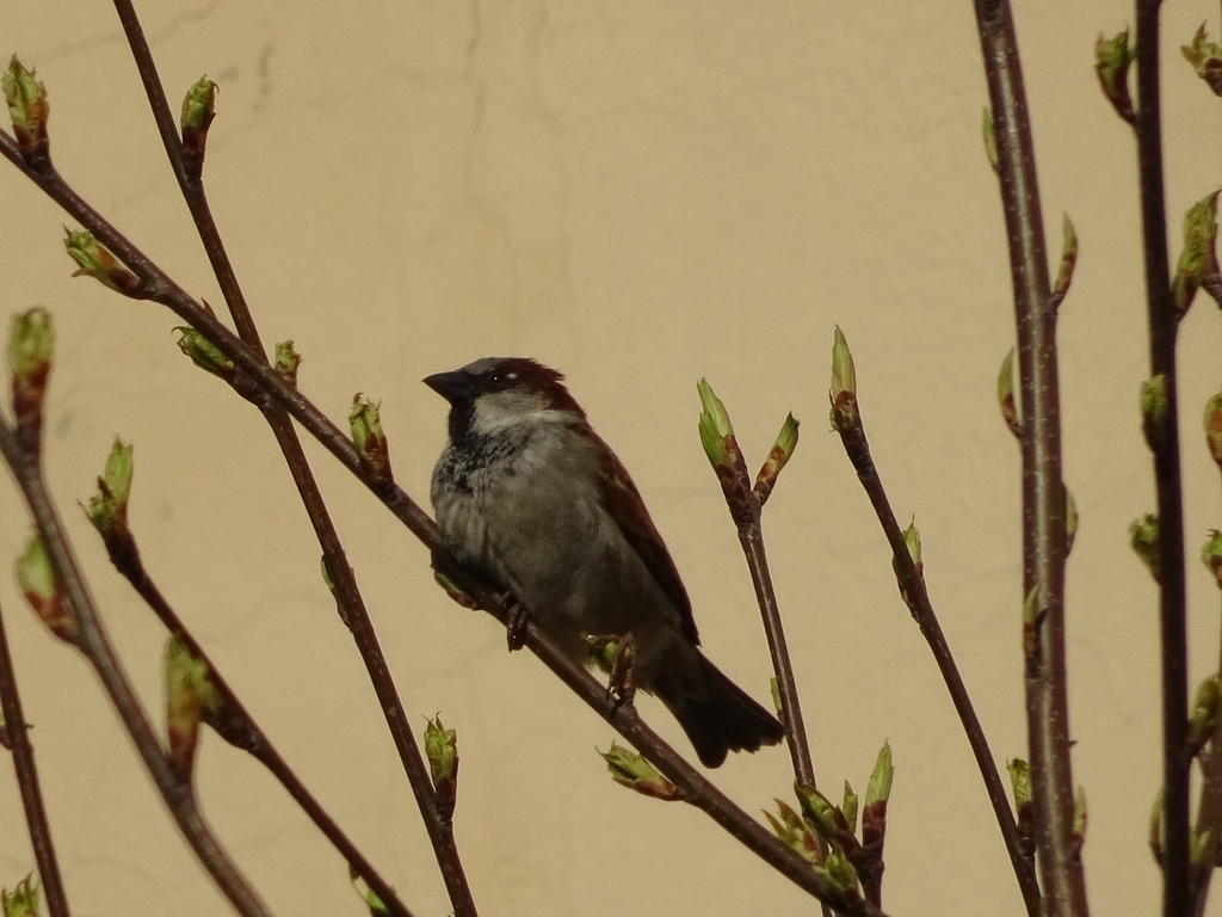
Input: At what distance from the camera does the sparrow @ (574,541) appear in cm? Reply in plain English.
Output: Maybe 67.7 cm.
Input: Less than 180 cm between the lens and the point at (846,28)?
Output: yes
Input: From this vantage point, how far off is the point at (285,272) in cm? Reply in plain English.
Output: The camera is 93.6 cm from the point at (285,272).
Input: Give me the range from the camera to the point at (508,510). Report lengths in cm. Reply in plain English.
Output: Depth: 67.0 cm.
